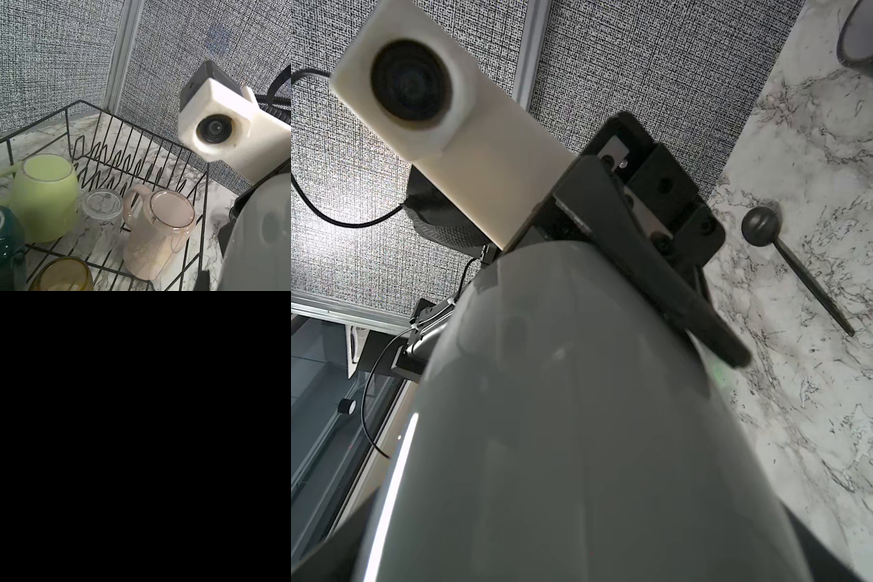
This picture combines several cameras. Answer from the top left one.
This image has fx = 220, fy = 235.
Is the pink mug seen at (159,236) nearer to the camera than the surface at (104,108), or the other way round?
Answer: The pink mug seen at (159,236).
Is the surface at (74,273) nearer to the camera than the light green mug seen at (46,193), or the other way round?
Answer: The surface at (74,273).
Is the surface at (144,88) nearer to the camera than the surface at (190,215), or the other way round?
Answer: The surface at (190,215).
Is the surface at (170,269) nearer to the camera than the surface at (161,247), or the other way round?
Answer: The surface at (161,247).
please estimate depth for the surface at (136,264)
Don't use digits.
Answer: Thirty-four centimetres.
